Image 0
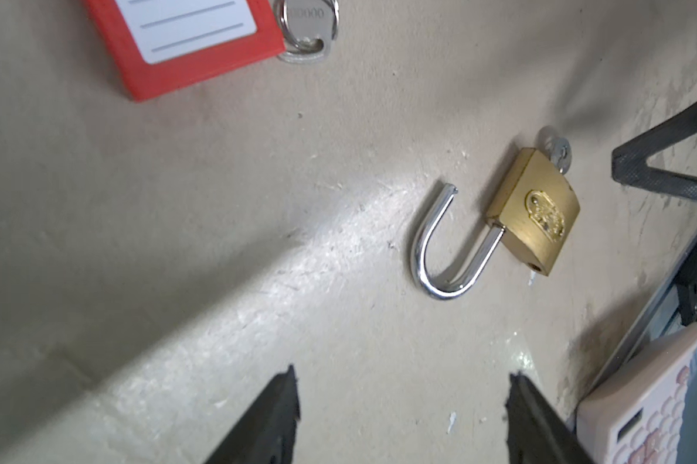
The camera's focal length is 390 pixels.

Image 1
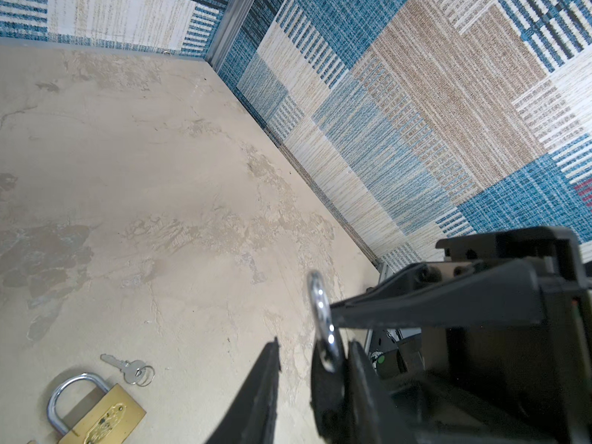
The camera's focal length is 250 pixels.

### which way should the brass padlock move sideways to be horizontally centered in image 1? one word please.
right

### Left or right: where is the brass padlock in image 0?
right

